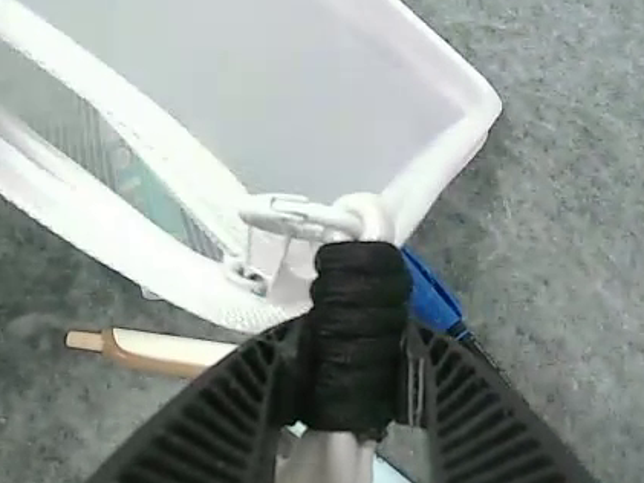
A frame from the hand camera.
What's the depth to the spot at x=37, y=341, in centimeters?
The camera is 24.9 cm from the spot at x=37, y=341.

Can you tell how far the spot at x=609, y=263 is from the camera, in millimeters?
The camera is 288 mm from the spot at x=609, y=263.

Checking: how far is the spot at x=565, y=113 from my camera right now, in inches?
Close to 12.8 in.

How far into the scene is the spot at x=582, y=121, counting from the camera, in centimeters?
The depth is 32.4 cm.

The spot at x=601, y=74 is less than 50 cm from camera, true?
Yes.

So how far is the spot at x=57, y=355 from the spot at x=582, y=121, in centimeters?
24.8 cm or so.

